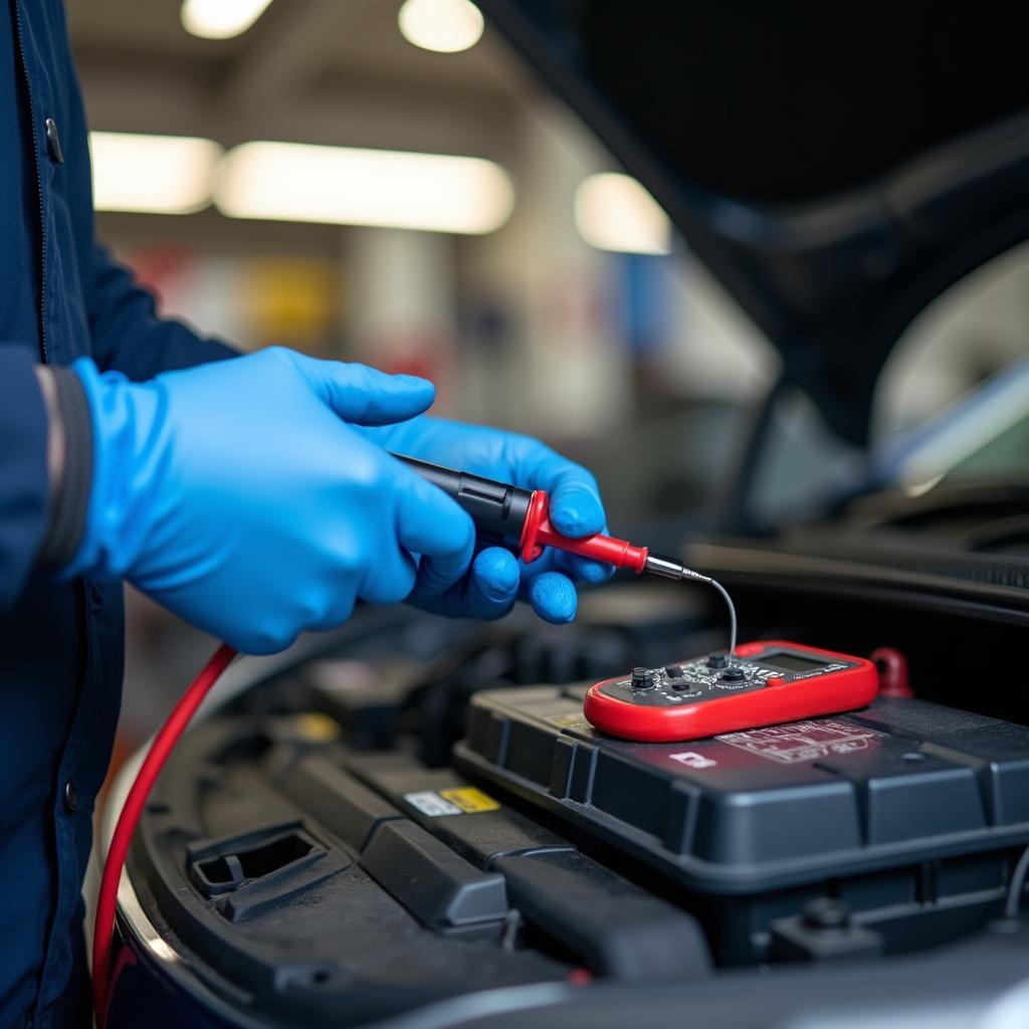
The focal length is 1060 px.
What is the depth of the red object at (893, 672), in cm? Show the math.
Endpoints: (885, 647), (899, 698)
Actual span ≈ 5.0 cm
Span in pixels = √((899 − 885)² + (698 − 647)²) = 53 px
Distance from the camera = focal length × actual span / span in pixels = 1060 × 5.0 / 53 = 100.0 cm
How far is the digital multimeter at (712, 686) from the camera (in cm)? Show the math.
Endpoints: (586, 718), (874, 664)
Actual span ≈ 23.4 cm
Span in pixels = √((874 − 586)² + (718 − 664)²) = 293 px
Distance from the camera = focal length × actual span / span in pixels = 1060 × 23.4 / 293 = 84.7 cm
